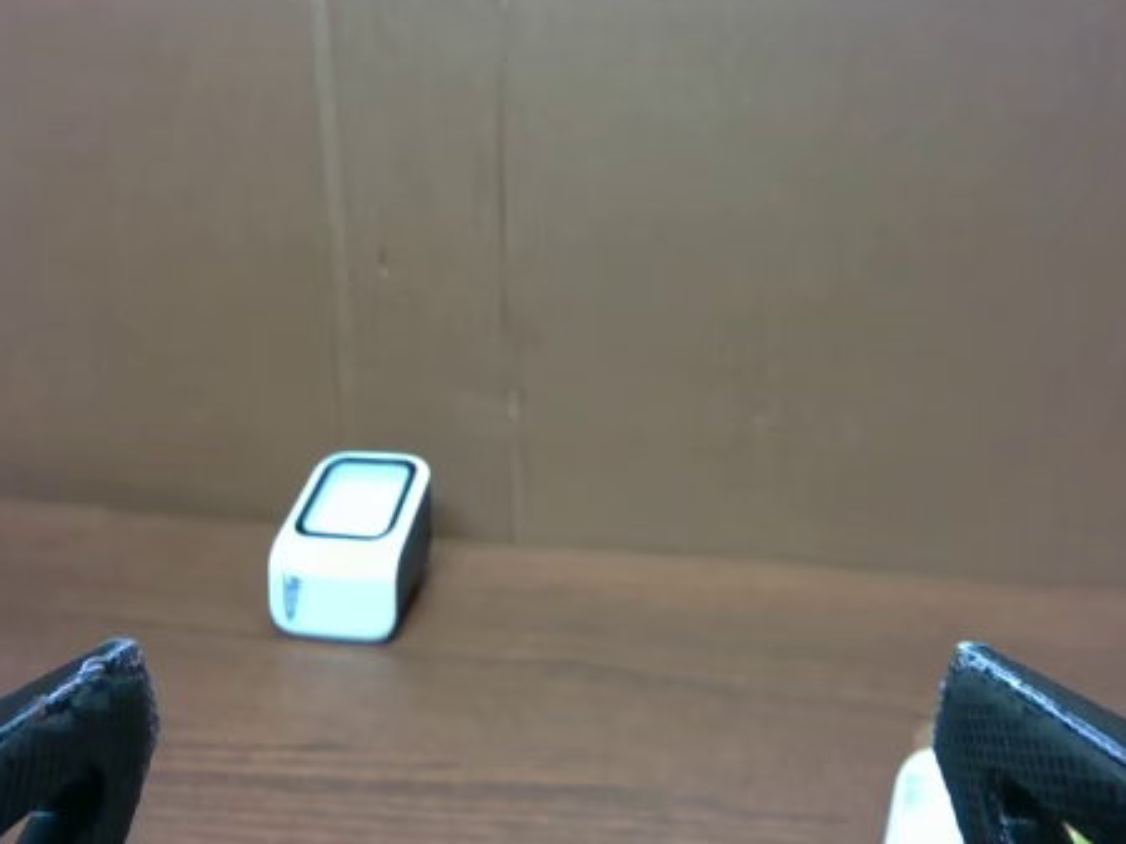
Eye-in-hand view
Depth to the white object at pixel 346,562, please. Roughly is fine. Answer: 0.54 meters.
